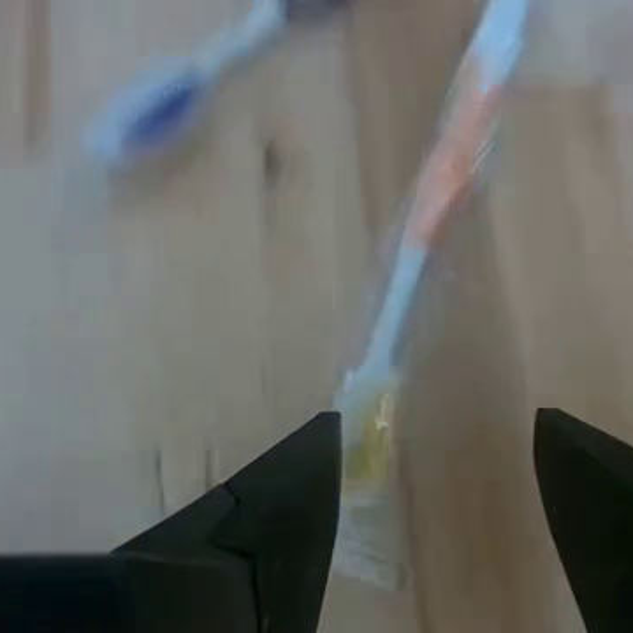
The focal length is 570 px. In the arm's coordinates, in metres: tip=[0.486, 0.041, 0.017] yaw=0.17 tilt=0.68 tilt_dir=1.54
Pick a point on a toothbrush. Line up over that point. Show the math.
Toothbrush: at (371, 552)
Spot straight below the gripper: (417, 437)
Offset right in the picture ≈ -0.010 m
Offset up in the picture ≈ -0.026 m
Picture right, in the arm's axes = (cos(yaw), sin(yaw)) = (cos(0.17), sin(0.17)) = (0.986, 0.169)
Picture up, in the arm's axes = (-sin(yaw), cos(yaw)) = (-0.169, 0.986)
Move = offset right × picture right + offset up × picture up = -0.010 × (0.986, 0.169) + (-0.026) × (-0.169, 0.986) = (-0.005, -0.027) m
New position = tip + move = (0.486, 0.041) + (-0.005, -0.027) = (0.481, 0.014) m
Length of the move = √((-0.005)² + (-0.027)²) = 0.027 m
Already lined up (within 0.02 m)? 0.027 ≥ 0.02, so no
